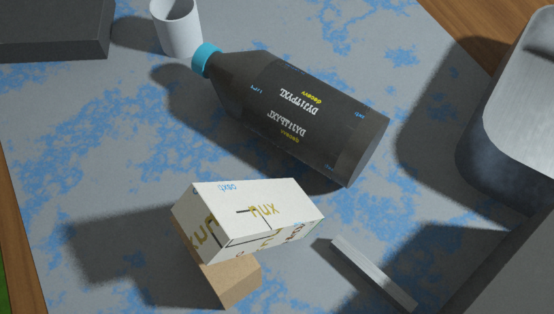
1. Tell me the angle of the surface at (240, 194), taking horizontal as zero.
48°.
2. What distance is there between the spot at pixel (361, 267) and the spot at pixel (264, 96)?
15.1 centimeters.
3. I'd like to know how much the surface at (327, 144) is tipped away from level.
48°.
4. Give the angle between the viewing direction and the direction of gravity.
29°.
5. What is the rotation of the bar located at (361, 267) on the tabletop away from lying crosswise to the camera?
44°.
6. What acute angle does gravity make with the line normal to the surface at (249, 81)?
27°.
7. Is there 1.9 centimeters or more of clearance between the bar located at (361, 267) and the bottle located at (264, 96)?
Yes.
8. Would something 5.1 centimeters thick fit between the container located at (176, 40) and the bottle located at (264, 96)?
No.
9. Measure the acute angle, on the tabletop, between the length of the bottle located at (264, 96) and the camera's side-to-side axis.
35°.
